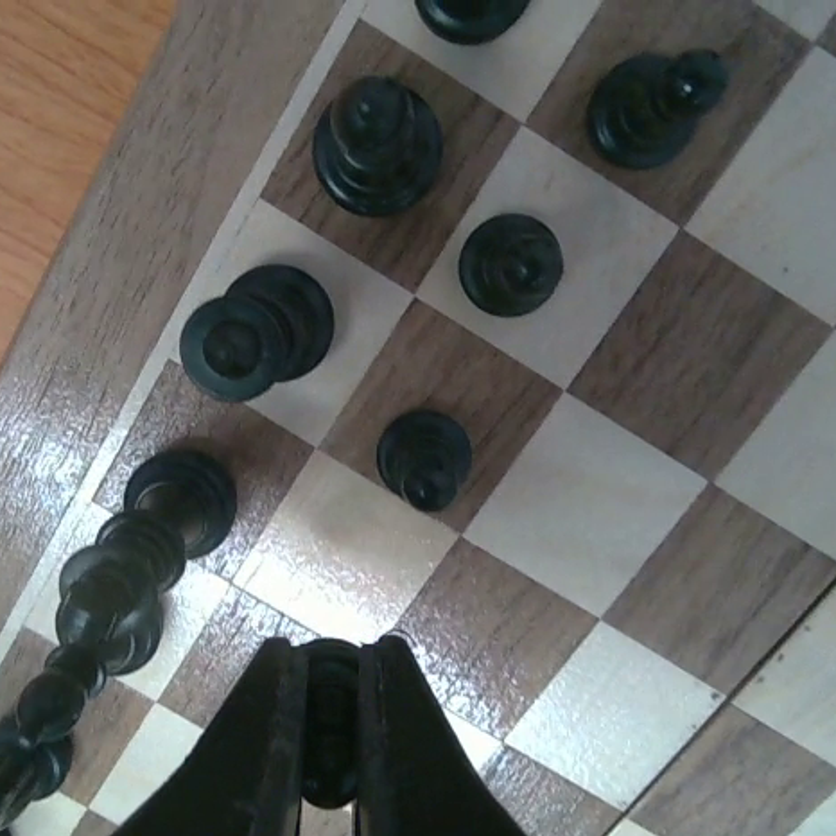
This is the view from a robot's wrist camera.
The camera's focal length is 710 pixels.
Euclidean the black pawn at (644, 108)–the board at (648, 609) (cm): 8
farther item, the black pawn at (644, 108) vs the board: board
